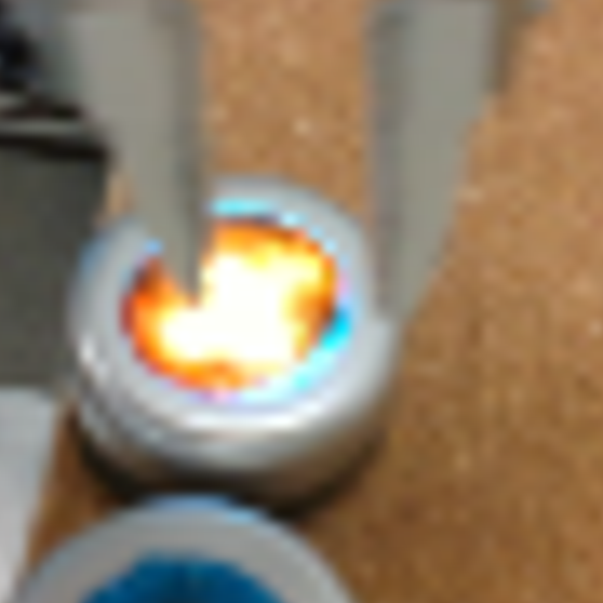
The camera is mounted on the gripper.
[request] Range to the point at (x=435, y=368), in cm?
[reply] ~31.6 centimeters
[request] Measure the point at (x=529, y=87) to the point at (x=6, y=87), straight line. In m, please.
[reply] ~1.569 meters
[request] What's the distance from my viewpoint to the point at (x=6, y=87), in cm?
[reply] ~184.8 centimeters
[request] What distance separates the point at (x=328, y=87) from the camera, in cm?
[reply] ~35.7 centimeters
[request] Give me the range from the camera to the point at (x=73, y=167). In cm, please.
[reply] ~190.9 centimeters
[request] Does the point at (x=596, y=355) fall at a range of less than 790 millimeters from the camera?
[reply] yes
